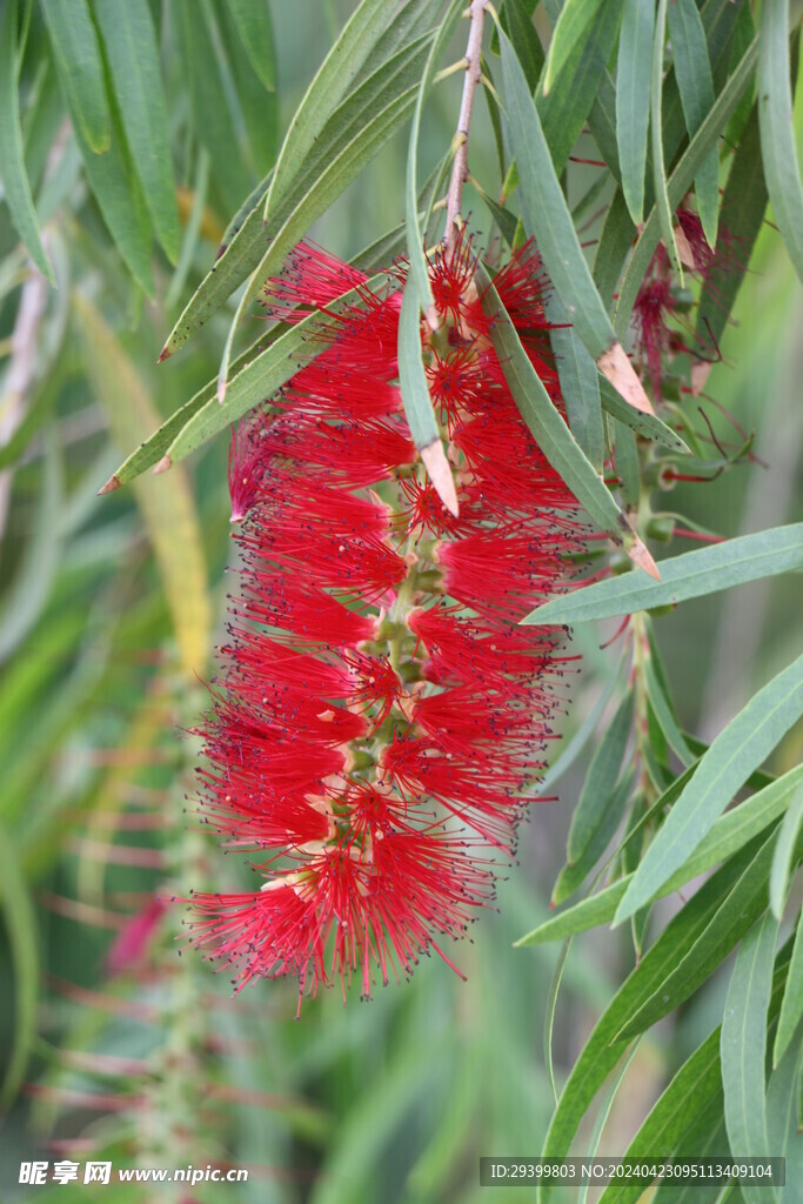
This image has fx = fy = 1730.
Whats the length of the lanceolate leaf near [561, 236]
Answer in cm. 6
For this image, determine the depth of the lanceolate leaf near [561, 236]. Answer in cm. 27
